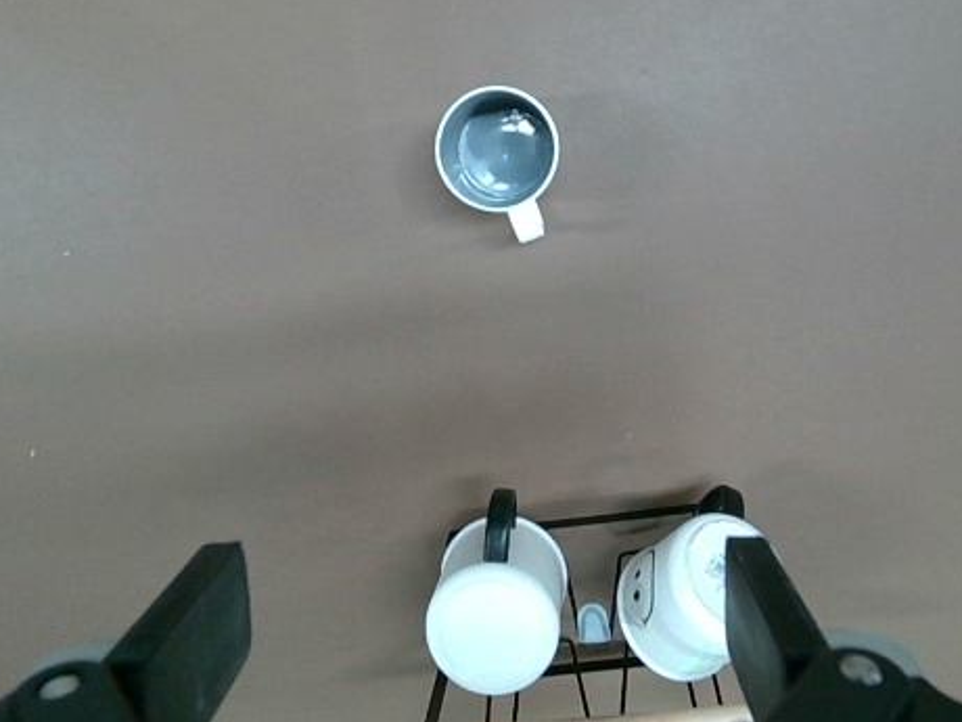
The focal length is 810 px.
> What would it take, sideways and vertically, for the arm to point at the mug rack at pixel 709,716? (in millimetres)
121 right, 268 down
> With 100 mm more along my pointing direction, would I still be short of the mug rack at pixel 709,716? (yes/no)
Yes.
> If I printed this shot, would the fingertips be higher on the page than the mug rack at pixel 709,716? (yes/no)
Yes.
